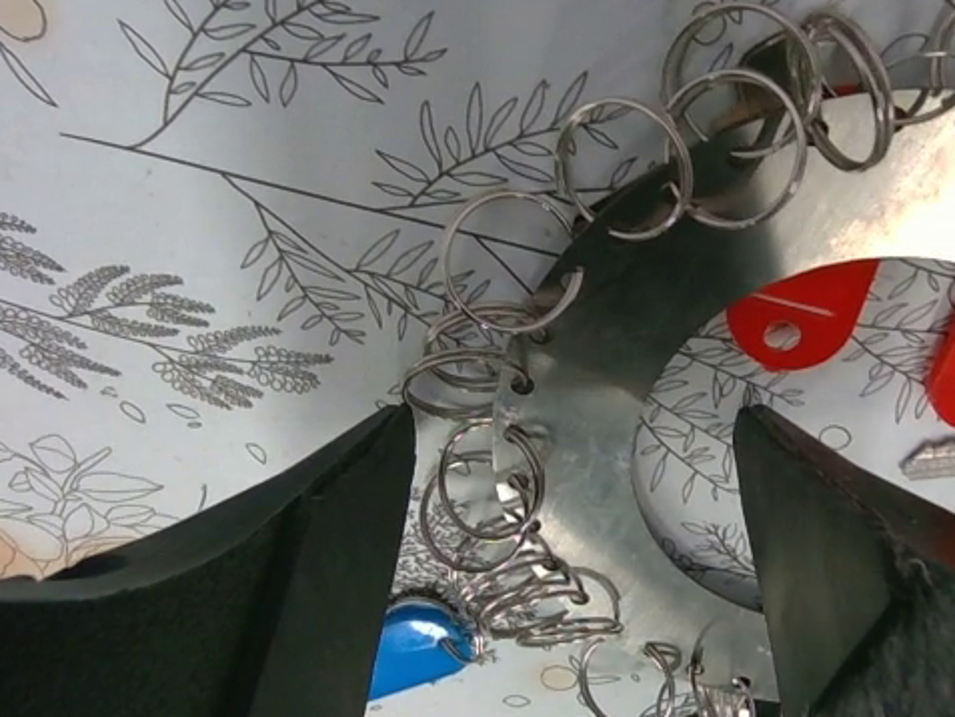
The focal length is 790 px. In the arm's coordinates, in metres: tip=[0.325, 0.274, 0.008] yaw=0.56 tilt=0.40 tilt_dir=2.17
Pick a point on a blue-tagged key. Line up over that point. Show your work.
Blue-tagged key: at (427, 645)
Going straight down, the gripper lands at: (576, 416)
Gap right in the picture ≈ -0.034 m
Gap up in the picture ≈ -0.060 m
Picture right, in the arm's axes = (cos(yaw), sin(yaw)) = (cos(0.56), sin(0.56)) = (0.847, 0.531)
Picture up, in the arm's axes = (-sin(yaw), cos(yaw)) = (-0.531, 0.847)
Move = gap right · picture right + gap up · picture up = -0.034 · (0.847, 0.531) + (-0.060) · (-0.531, 0.847) = (0.003, -0.069) m
Target = tip + move = (0.325, 0.274) + (0.003, -0.069) = (0.328, 0.205) m
Distance to move = √(0.003² + (-0.069)²) = 0.069 m
Lined up before moving (within 0.02 m)? 0.069 ≥ 0.02, so no
